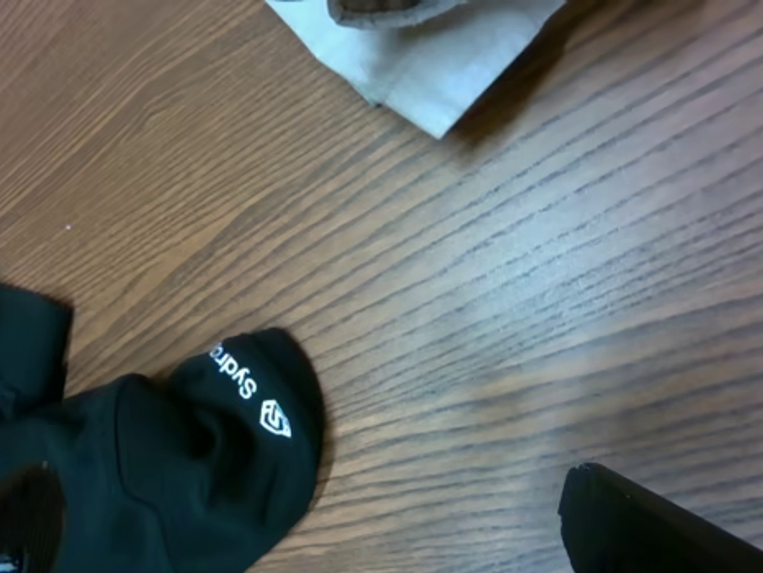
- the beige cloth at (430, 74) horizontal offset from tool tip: Right 4.1 cm
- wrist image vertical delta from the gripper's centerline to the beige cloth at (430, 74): Up 6.3 cm
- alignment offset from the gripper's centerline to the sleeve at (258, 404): Left 2.6 cm, down 8.2 cm
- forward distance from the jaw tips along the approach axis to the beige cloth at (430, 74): 13.1 cm
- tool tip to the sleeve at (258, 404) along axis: 13.7 cm
